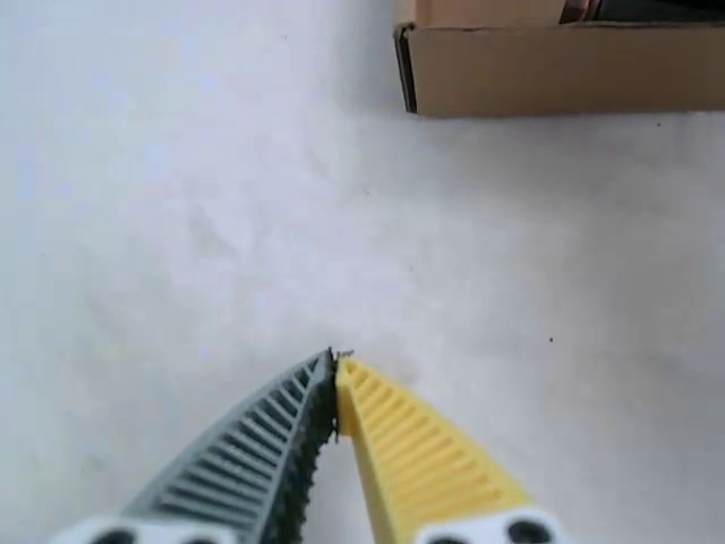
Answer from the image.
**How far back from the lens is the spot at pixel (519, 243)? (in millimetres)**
Somewhere near 152 millimetres.

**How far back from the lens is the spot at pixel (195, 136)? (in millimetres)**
Somewhere near 186 millimetres.

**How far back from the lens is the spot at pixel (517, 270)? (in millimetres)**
Somewhere near 150 millimetres.

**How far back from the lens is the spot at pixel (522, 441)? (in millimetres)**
Somewhere near 137 millimetres.

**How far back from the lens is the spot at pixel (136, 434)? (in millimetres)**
Somewhere near 161 millimetres.

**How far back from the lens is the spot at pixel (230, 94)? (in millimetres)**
Somewhere near 188 millimetres.

